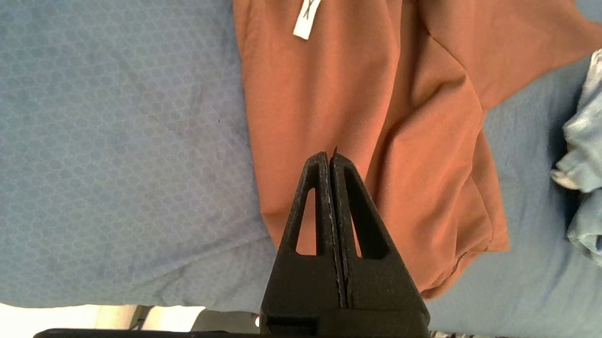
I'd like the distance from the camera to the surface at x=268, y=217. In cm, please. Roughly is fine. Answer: It's 25 centimeters away.
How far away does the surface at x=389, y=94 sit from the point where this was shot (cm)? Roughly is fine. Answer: Close to 24 centimeters.
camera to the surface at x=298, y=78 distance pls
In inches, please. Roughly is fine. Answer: Roughly 9 inches.
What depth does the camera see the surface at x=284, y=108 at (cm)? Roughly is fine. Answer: That's 24 centimeters.
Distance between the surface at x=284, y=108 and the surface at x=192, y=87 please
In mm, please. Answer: Estimated: 68 millimeters.
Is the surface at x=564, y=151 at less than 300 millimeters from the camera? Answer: No
